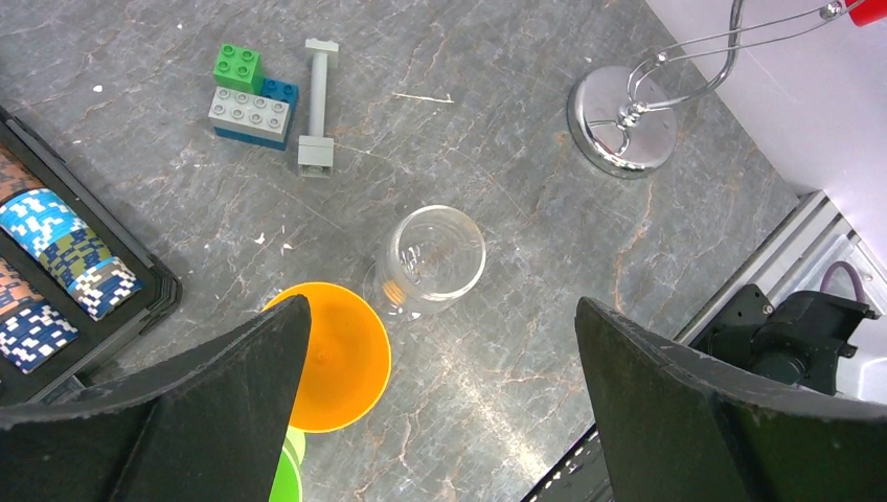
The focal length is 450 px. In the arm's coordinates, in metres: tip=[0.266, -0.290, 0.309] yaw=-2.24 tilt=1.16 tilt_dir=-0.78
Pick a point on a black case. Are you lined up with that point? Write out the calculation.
Black case: pixel (106, 334)
Spot straight below the gripper: (391, 340)
Offset right in the picture ≈ -0.199 m
Offset up in the picture ≈ 0.008 m
Picture right, in the arm's axes = (cos(yaw), sin(yaw)) = (cos(-2.24), sin(-2.24)) = (-0.620, -0.784)
Picture up, in the arm's axes = (-sin(yaw), cos(yaw)) = (0.784, -0.620)
Move = offset right × picture right + offset up × picture up = -0.199 × (-0.620, -0.784) + 0.008 × (0.784, -0.620) = (0.130, 0.151) m
New position = tip + move = (0.266, -0.290) + (0.130, 0.151) = (0.396, -0.139) m
Distance to move = √(0.130² + 0.151²) = 0.199 m
Lined up (within 0.02 m)? 0.199 ≥ 0.02, so no
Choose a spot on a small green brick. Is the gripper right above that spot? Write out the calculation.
Small green brick: pixel (239, 72)
Spot straight below the gripper: (391, 340)
Offset right in the picture ≈ -0.129 m
Offset up in the picture ≈ 0.233 m
Picture right, in the arm's axes = (cos(yaw), sin(yaw)) = (cos(-2.24), sin(-2.24)) = (-0.620, -0.784)
Picture up, in the arm's axes = (-sin(yaw), cos(yaw)) = (0.784, -0.620)
Move = offset right × picture right + offset up × picture up = -0.129 × (-0.620, -0.784) + 0.233 × (0.784, -0.620) = (0.263, -0.043) m
New position = tip + move = (0.266, -0.290) + (0.263, -0.043) = (0.529, -0.333) m
Distance to move = √(0.263² + (-0.043)²) = 0.266 m
Lined up (within 0.02 m)? 0.266 ≥ 0.02, so no
